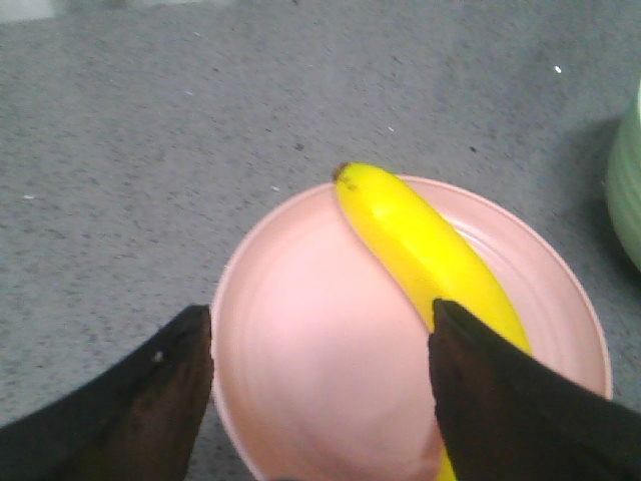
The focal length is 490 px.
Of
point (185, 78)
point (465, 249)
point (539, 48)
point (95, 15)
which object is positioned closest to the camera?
point (465, 249)

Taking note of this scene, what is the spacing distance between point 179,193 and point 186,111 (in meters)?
0.08

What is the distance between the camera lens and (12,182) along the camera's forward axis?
0.31 m

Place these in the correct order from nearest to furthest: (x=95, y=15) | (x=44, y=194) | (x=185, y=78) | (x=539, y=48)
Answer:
(x=44, y=194) < (x=185, y=78) < (x=95, y=15) < (x=539, y=48)

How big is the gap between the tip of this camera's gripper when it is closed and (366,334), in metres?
0.16

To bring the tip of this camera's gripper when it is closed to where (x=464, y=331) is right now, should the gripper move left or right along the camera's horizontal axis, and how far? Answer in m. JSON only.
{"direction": "right", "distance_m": 0.028}

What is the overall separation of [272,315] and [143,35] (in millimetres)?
275

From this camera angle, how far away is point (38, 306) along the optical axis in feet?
0.87

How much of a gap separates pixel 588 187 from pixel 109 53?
0.38 meters

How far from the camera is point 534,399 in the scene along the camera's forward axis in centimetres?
7.2

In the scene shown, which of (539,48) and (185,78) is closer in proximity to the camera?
(185,78)

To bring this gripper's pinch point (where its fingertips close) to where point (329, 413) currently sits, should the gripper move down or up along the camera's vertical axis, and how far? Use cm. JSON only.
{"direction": "down", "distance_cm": 6.2}

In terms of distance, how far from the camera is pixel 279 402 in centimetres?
23.9

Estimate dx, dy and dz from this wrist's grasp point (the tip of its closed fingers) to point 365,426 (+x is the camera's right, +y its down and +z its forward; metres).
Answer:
(0.022, 0.068, 0.127)

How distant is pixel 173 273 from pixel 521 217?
22.8 centimetres

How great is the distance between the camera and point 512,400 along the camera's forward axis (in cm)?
7.3

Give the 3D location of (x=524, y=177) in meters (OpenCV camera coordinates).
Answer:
(0.147, -0.031, 0.359)

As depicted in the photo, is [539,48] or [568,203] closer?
[568,203]

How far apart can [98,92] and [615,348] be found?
14.99 inches

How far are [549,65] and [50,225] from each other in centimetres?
42.4

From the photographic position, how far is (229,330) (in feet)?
0.82

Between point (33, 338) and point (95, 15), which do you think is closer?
point (33, 338)

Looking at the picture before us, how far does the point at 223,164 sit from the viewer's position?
33.7 centimetres

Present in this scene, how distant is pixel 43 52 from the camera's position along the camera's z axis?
0.39 metres

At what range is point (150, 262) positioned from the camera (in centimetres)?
28.8

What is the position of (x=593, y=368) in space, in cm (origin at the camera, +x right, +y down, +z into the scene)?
(13.9, 7.5, 25.5)

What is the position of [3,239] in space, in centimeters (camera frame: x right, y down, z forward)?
(-18.3, 1.1, 28.7)
